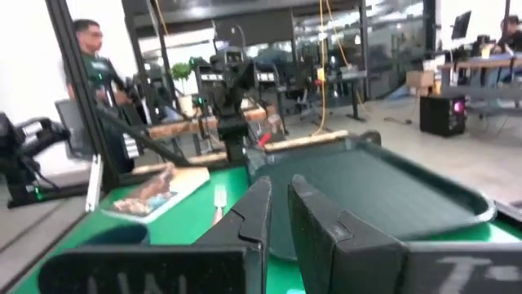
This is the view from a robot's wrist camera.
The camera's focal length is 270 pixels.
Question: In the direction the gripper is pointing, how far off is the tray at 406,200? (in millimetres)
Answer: 289 mm

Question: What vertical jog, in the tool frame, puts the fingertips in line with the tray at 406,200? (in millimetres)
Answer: 187 mm down

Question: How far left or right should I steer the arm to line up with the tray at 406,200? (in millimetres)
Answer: 239 mm right

